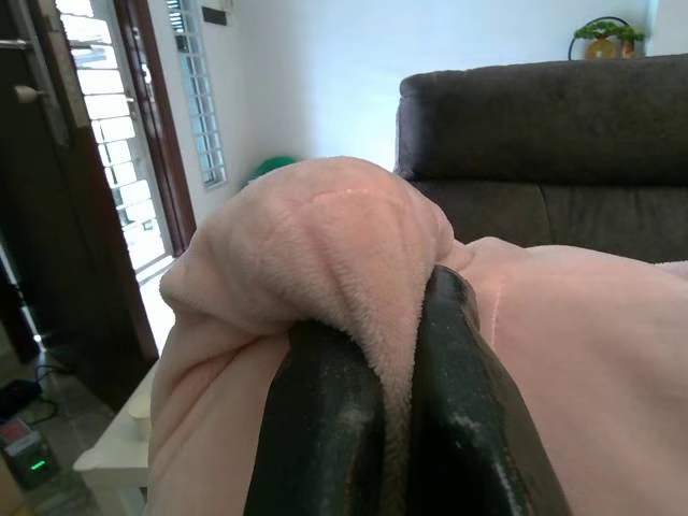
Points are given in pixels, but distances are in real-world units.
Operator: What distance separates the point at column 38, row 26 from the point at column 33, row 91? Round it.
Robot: 14 centimetres
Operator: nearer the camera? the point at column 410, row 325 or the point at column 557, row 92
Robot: The point at column 410, row 325
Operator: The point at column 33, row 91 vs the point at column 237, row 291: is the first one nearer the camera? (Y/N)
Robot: N
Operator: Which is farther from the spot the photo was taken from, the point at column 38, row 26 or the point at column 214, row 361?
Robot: The point at column 38, row 26
